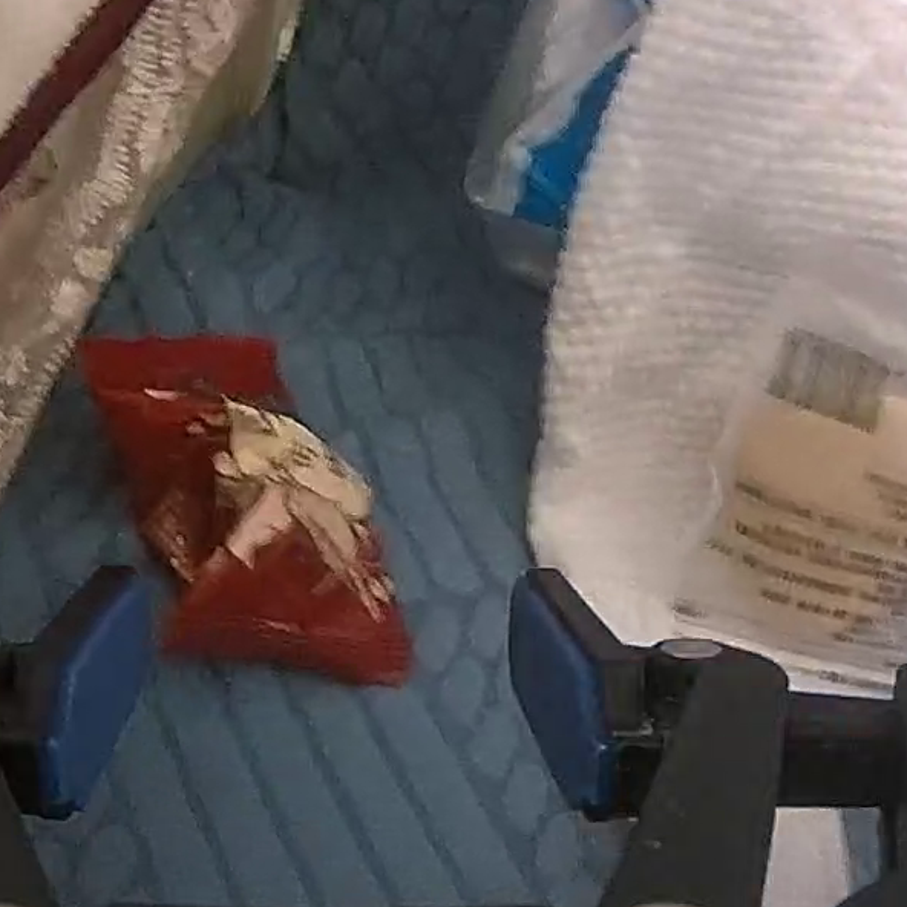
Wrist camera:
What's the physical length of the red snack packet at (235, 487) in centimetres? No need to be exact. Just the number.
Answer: 6
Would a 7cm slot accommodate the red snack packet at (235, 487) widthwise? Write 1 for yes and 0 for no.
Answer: 1
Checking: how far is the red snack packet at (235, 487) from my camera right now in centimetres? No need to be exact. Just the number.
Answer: 19
